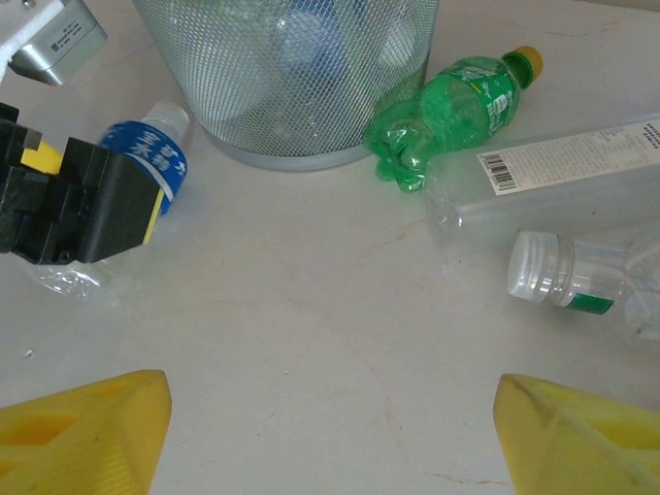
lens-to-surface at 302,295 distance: 10.7 inches
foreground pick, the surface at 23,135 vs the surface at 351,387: The surface at 23,135
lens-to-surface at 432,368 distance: 9.4 inches
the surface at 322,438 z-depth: 8.8 inches
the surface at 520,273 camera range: 8.8 inches
